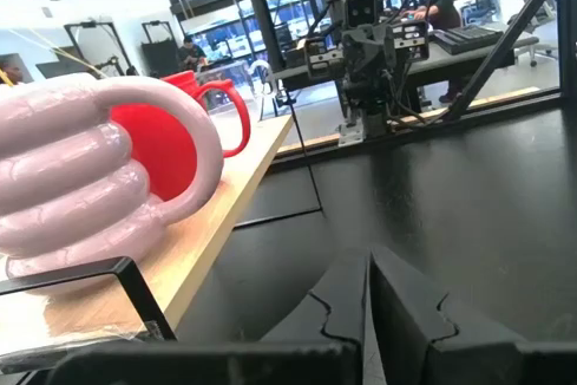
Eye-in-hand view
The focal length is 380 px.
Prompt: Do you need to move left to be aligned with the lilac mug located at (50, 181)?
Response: yes

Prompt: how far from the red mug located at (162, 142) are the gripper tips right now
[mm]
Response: 199 mm

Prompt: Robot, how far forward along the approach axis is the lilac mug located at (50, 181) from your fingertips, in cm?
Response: 8.0 cm

